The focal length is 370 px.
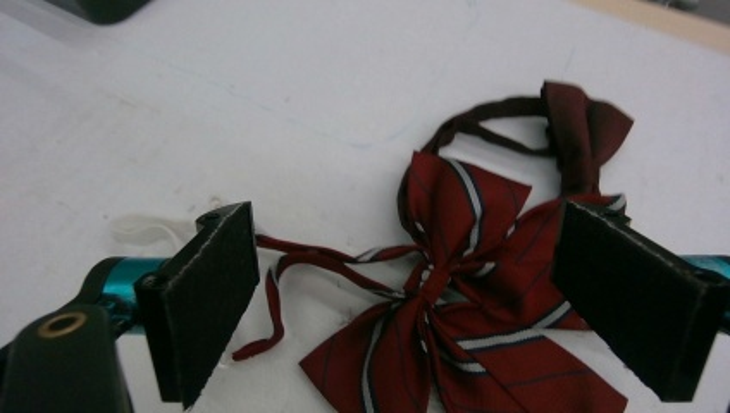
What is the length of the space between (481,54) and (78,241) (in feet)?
0.878

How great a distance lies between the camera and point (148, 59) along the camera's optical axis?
0.820ft

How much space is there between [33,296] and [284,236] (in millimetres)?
121

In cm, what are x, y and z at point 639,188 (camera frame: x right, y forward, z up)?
(15.5, 20.9, 1.0)

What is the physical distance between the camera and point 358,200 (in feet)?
0.665

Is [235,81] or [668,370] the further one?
[235,81]

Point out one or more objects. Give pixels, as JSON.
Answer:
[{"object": "bow tie", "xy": [457, 302]}]

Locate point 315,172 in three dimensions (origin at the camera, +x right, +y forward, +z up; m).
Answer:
(-0.027, 0.211, 0.019)

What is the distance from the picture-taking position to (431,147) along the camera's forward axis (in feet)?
0.676

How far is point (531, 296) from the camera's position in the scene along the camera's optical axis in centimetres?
16.4

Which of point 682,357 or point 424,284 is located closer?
point 682,357

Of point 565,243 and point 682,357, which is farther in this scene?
point 565,243

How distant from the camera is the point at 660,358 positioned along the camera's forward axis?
6.8 cm

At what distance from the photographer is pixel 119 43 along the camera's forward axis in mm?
256

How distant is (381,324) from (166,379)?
0.112 meters

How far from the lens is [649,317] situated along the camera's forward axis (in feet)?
0.230

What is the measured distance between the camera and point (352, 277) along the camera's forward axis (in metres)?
0.170

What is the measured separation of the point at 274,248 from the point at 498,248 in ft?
0.343
